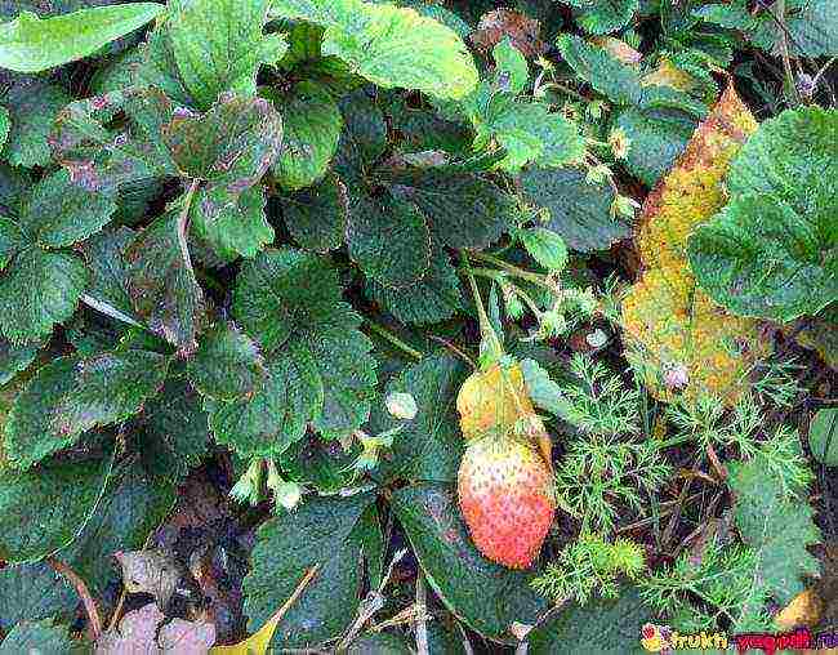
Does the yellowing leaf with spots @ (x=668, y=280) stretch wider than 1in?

Yep

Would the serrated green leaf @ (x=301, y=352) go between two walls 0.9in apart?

Nope

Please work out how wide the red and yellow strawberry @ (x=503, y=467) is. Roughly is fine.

roughly 1in

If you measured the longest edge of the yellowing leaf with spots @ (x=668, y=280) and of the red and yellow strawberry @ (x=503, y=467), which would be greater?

Probably the yellowing leaf with spots.

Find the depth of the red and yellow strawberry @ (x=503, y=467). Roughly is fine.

It's 17in away.

